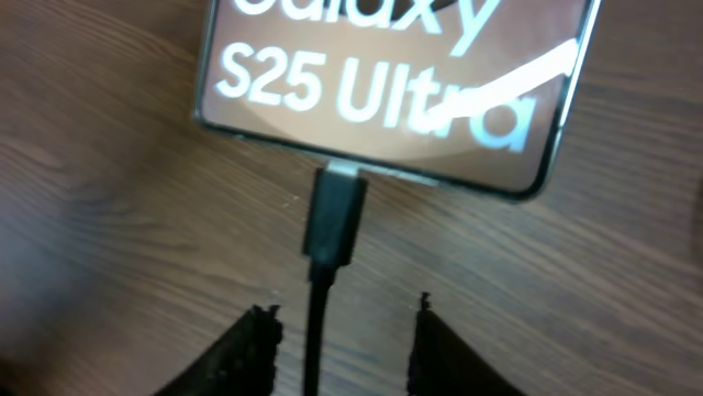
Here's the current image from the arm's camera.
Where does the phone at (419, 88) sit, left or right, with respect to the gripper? right
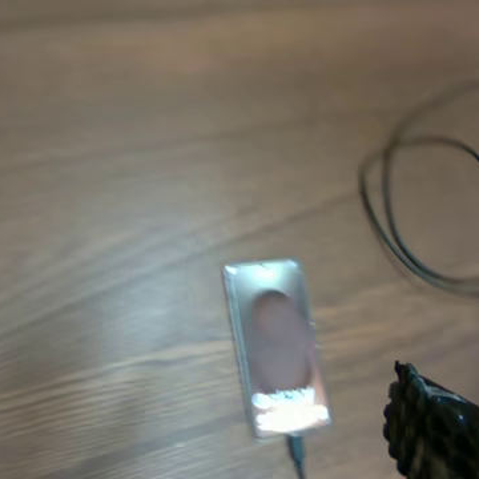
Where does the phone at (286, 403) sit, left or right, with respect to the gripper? right
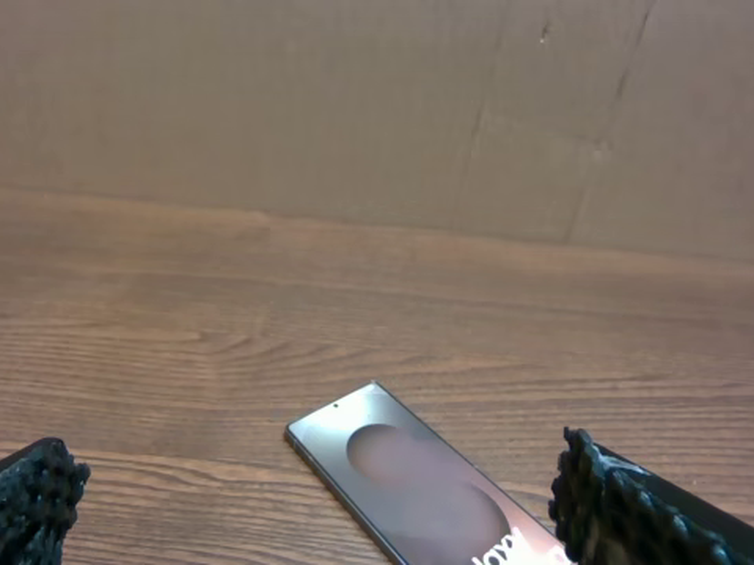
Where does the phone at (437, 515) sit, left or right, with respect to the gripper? right
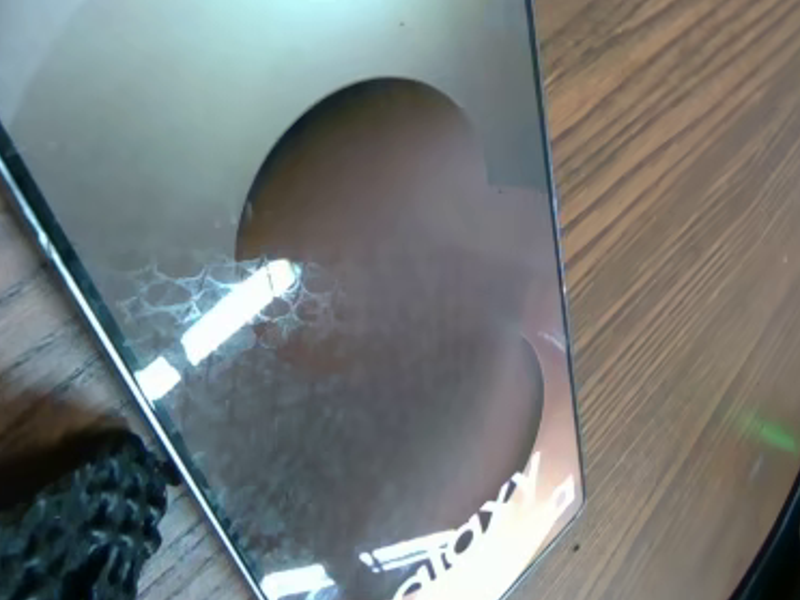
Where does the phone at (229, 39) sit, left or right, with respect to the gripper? left
